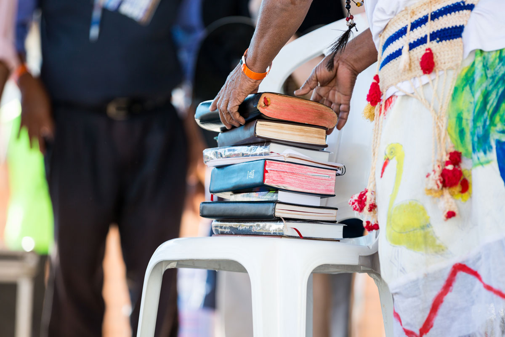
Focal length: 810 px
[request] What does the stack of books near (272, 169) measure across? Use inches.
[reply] About 9.4 inches
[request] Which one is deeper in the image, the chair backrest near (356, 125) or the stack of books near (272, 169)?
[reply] The chair backrest
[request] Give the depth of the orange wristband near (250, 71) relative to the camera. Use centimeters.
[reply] About 146.9 centimeters
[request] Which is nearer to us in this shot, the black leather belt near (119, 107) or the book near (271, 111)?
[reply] The book
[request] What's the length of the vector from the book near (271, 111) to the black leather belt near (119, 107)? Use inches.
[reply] About 41.9 inches
